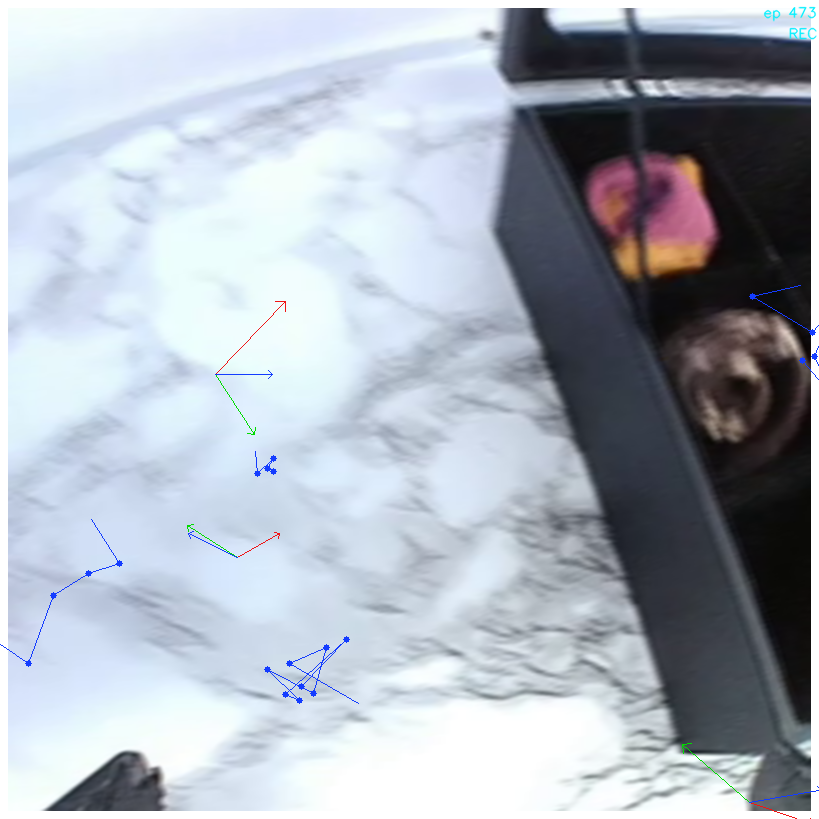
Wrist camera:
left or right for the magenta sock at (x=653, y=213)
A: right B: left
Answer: A
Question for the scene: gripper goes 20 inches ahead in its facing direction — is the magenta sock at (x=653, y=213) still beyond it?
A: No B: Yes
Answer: A
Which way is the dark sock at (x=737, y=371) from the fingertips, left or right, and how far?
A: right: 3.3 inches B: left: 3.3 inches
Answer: A
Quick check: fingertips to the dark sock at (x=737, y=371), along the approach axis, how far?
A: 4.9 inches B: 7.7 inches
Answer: A
